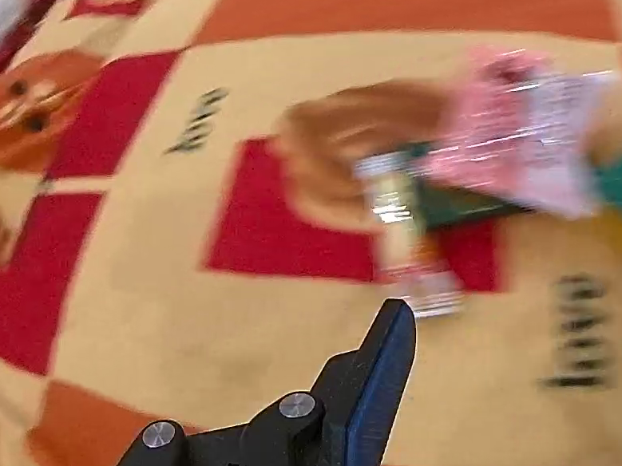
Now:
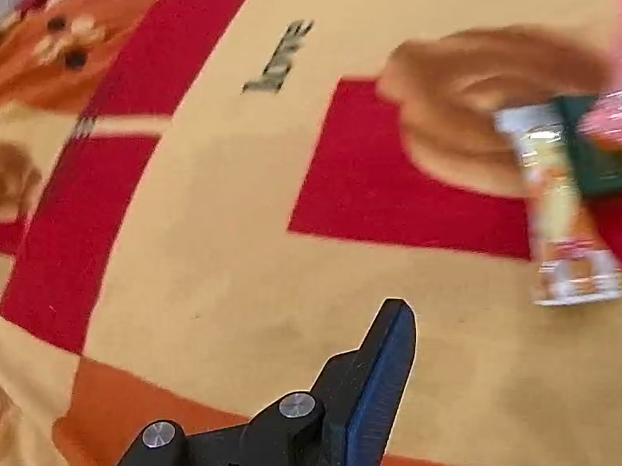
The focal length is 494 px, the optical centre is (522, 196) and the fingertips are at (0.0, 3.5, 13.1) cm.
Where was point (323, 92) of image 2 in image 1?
[230, 152]
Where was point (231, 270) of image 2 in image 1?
[159, 304]
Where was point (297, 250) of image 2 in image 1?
[207, 285]
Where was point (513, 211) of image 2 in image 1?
[365, 244]
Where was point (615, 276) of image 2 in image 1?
[451, 295]
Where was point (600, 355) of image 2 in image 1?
[442, 363]
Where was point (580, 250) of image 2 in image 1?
[422, 274]
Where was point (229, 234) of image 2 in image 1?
[158, 274]
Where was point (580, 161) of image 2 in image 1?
[425, 198]
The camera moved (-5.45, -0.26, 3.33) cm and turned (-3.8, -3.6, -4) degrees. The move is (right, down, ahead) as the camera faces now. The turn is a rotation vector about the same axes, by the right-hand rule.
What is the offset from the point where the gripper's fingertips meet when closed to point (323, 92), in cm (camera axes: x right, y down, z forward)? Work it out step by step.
Same point in image 1: (230, 152)
Lens distortion: too large to triangulate
Depth ≈ 23.0 cm
Right of the camera ≈ -10.0 cm
Down from the camera ≈ -5.2 cm
Offset = (right, down, depth) - fingertips = (-10.0, -5.2, 23.0) - (0.0, 3.5, 13.1) = (-10.0, -8.7, 9.9) cm
If I closed now, would that point be between the fingertips? no
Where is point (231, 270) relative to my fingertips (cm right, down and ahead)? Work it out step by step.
Same point in image 1: (159, 304)
Lens distortion: too large to triangulate
Depth ≈ 18.2 cm
Right of the camera ≈ -12.4 cm
Down from the camera ≈ 3.1 cm
Offset = (right, down, depth) - fingertips = (-12.4, 3.1, 18.2) - (0.0, 3.5, 13.1) = (-12.4, -0.4, 5.1) cm
If I closed now, would that point be between the fingertips? no
